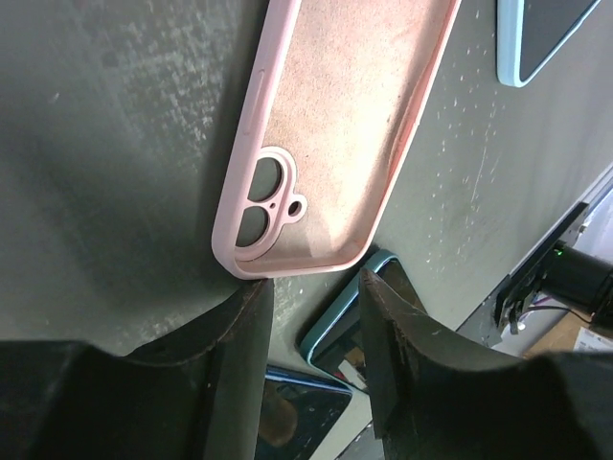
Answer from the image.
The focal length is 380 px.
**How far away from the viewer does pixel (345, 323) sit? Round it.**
~0.19 meters

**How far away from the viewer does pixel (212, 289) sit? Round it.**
~0.14 meters

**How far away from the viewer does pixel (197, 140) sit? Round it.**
~0.11 meters

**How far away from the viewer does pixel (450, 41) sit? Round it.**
~0.17 meters

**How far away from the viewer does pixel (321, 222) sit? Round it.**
~0.15 meters

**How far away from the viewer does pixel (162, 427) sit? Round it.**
~0.05 meters

